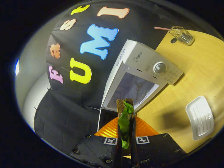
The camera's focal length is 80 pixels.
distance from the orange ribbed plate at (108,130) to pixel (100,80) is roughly 78.7 cm
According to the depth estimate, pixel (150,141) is 4.9 cm from the camera.
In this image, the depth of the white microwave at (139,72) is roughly 23.4 cm.
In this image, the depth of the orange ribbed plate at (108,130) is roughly 8.6 cm.
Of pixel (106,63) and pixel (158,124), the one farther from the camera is pixel (106,63).
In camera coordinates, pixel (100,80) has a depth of 85.6 cm.
